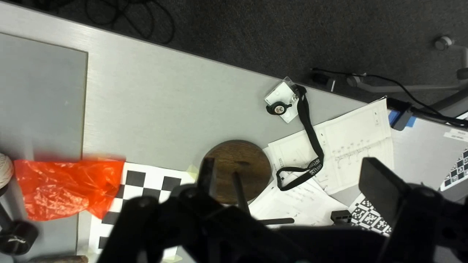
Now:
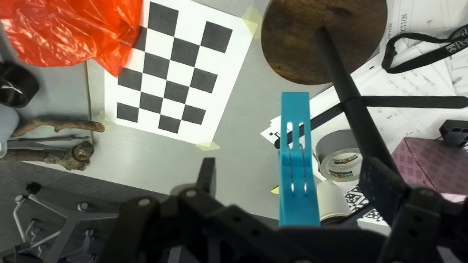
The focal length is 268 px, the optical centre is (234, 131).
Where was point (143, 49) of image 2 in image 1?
[122, 197]
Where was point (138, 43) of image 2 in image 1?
[119, 194]
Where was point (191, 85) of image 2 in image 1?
hidden
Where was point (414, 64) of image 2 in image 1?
[295, 183]
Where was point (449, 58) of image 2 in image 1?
[315, 176]
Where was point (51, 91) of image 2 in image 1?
[47, 237]
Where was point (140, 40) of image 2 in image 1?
[120, 192]
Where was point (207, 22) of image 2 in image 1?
[165, 176]
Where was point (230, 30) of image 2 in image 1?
[180, 179]
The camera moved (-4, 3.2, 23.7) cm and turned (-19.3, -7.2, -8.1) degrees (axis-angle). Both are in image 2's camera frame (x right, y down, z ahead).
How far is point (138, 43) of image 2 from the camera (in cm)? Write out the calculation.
Match in image 1: (119, 194)
Lens distortion: small
Corrected for the turn = (119, 194) rotated by (19.3, 7.2, 8.1) degrees = (157, 88)
Shift in y = 88 - 43 = 45 px
Pixels from centre = 88 - 131 = -43 px
Depth = (focal length * move down - pixels from centre * move ahead) / shift = (268 * 3.2 - (-43) * 23.7) / 45 = (857.6 - (-1019.1)) / 45 = 1876.7 / 45 = 41.7 cm
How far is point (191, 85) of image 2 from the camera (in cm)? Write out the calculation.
Match in image 1: hidden, so can't triangulate
Depth: about 46.6 cm
